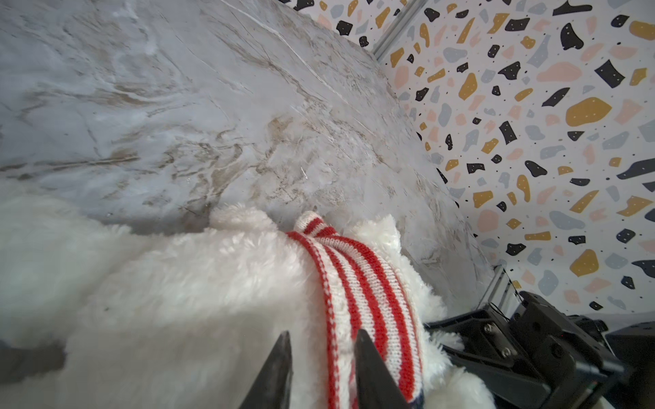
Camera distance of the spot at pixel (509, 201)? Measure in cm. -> 62.3 cm.
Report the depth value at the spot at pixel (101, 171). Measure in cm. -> 18.1 cm.
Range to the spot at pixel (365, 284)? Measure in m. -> 0.137 m.
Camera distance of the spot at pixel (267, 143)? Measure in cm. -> 30.0 cm.
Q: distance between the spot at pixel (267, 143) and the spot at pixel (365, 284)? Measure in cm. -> 22.8 cm.
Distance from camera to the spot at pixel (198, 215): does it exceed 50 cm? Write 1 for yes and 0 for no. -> 0
